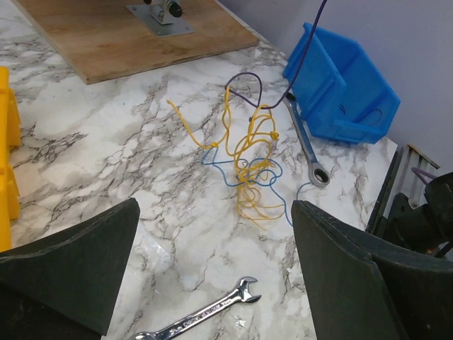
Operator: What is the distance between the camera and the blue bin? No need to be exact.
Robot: ~0.62 meters
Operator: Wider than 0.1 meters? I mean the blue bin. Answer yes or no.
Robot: yes
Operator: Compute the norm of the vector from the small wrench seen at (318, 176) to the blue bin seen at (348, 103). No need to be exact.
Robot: ~0.25 meters
